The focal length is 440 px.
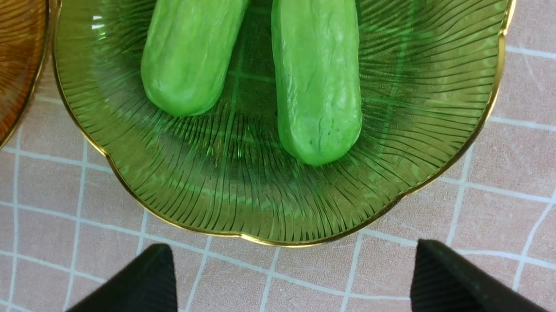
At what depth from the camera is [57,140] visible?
30.3 centimetres

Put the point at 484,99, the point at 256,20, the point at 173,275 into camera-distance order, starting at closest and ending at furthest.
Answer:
1. the point at 173,275
2. the point at 484,99
3. the point at 256,20

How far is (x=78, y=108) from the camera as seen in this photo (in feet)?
0.85

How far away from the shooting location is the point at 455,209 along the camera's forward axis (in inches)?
10.16

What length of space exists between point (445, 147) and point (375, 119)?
0.155 feet

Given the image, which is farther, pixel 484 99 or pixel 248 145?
pixel 248 145

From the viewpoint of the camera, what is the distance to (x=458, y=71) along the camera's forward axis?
0.23m

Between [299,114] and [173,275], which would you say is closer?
[173,275]

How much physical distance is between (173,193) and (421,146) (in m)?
0.15

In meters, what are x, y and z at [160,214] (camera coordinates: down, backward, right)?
(0.034, -0.253, -0.067)

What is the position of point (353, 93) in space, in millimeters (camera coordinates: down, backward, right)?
(-33, -229, 39)

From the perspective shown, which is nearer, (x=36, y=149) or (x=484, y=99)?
(x=484, y=99)

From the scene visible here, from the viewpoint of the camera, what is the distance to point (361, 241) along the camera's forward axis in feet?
0.89

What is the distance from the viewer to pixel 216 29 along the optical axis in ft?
0.79

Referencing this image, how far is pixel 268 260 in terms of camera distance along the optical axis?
28.4 cm

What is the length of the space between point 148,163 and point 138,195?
0.079ft

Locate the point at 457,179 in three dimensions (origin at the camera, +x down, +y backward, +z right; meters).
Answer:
(0.013, -0.256, 0.104)

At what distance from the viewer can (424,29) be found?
0.25 metres

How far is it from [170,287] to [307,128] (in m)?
0.13

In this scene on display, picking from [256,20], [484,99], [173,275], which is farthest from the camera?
[256,20]

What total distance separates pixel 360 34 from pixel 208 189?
0.13 m

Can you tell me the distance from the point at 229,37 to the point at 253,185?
0.09 metres

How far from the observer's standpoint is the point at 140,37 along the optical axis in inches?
11.13
